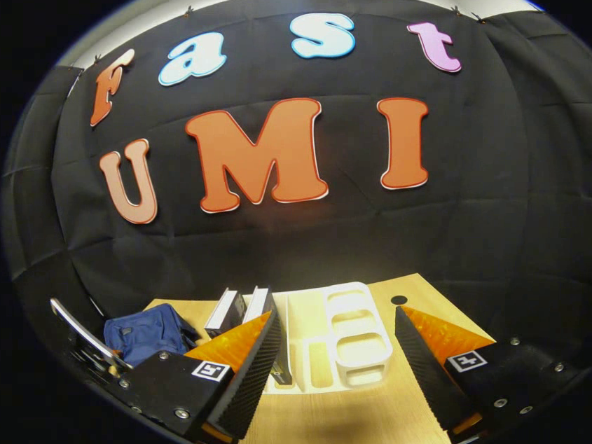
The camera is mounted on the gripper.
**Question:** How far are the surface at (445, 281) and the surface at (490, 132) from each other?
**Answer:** 70.0 cm

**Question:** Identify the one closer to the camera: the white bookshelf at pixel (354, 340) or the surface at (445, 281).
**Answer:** The white bookshelf at pixel (354, 340)

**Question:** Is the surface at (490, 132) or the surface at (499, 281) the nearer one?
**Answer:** The surface at (490, 132)

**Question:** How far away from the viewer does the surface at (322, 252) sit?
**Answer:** 69.0 cm

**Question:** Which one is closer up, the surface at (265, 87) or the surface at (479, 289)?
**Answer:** The surface at (265, 87)

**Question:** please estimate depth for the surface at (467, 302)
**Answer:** 71.2 cm

